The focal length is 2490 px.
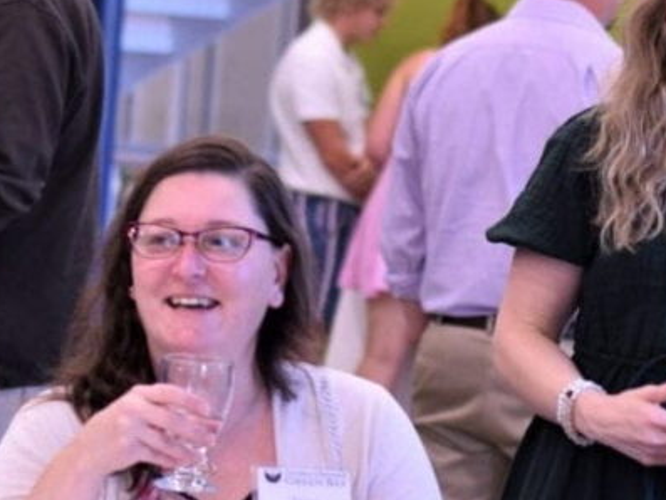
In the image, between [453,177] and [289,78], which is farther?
[289,78]

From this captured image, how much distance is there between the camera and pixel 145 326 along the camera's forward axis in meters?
2.86

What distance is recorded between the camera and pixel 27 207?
4.18 metres

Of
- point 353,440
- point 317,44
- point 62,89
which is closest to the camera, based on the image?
point 353,440

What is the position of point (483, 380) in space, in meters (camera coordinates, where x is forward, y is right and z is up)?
(4.87, 0.30, -0.25)

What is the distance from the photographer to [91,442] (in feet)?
8.58

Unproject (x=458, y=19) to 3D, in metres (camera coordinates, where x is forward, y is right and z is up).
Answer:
(8.40, 0.42, 0.78)

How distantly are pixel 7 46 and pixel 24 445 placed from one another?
151 cm

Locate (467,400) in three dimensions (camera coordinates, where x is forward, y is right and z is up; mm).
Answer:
(4907, 265, -297)

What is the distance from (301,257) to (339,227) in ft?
18.7

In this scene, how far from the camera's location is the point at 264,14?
1164 cm

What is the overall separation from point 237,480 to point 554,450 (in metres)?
0.42

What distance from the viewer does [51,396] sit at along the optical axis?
2.85 meters

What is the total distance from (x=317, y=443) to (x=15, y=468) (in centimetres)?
34

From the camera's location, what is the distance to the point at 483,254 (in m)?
4.88

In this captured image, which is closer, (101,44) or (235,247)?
(235,247)

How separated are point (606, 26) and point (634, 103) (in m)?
2.05

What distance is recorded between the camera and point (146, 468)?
275cm

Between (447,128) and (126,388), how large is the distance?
218 cm

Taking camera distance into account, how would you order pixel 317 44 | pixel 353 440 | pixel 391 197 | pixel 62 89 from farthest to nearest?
1. pixel 317 44
2. pixel 391 197
3. pixel 62 89
4. pixel 353 440

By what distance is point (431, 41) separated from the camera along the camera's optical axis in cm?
904

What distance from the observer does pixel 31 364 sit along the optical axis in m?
4.28

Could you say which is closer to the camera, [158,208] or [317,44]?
[158,208]
